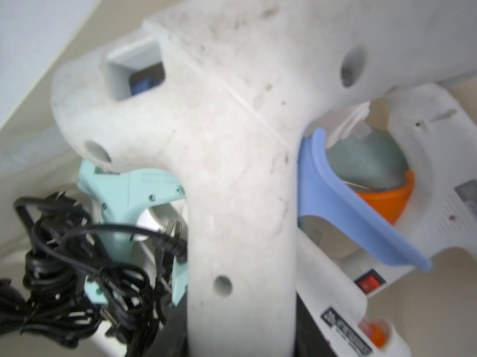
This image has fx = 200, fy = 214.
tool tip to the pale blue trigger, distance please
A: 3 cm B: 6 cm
B
